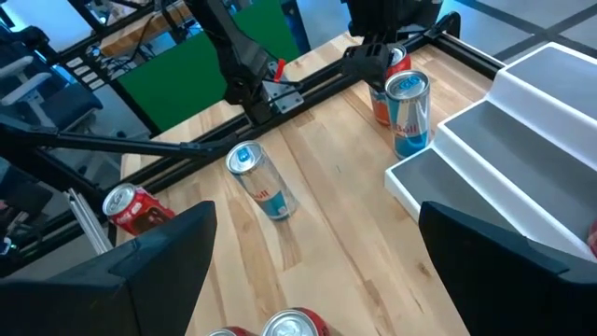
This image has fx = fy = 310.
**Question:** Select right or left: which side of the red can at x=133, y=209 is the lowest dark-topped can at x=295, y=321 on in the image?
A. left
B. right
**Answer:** B

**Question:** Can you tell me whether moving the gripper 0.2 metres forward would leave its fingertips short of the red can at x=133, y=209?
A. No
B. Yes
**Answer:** B

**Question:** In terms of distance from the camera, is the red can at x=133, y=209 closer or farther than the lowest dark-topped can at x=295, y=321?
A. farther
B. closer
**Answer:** A

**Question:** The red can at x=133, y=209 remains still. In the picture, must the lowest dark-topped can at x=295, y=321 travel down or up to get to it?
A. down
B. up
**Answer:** B

